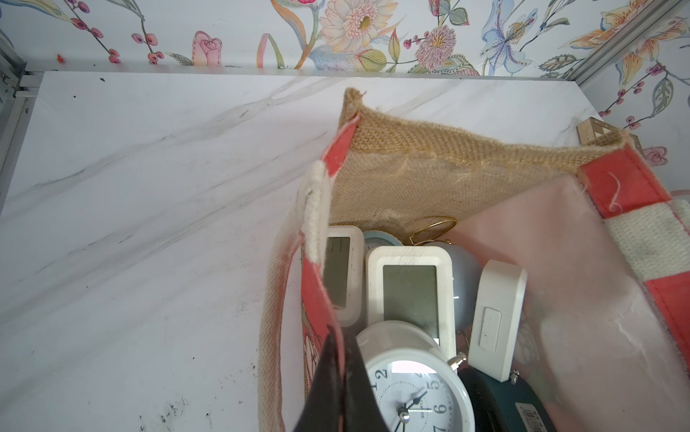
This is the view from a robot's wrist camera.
Compute the depth of point <451, 232> in camera coordinates.
Somewhere near 262 millimeters.
Now find how far point <244, 124> is from point <451, 232>.
It comes to 331 millimeters.
Depth estimate for point <244, 124>, please.
That's 379 millimeters.
